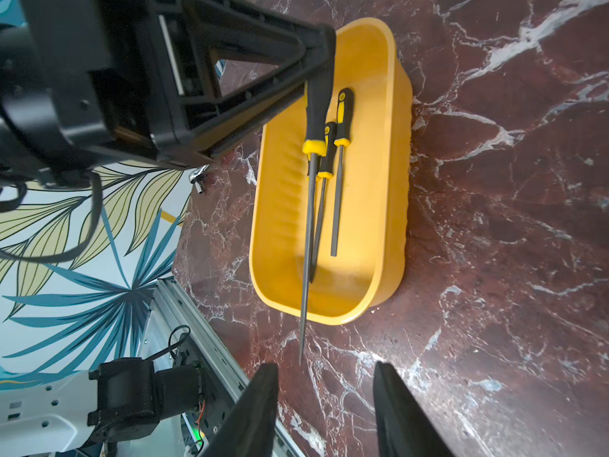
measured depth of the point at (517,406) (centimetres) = 16.8
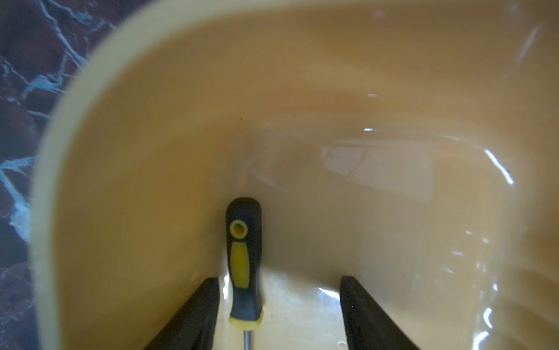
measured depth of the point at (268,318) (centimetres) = 10.5
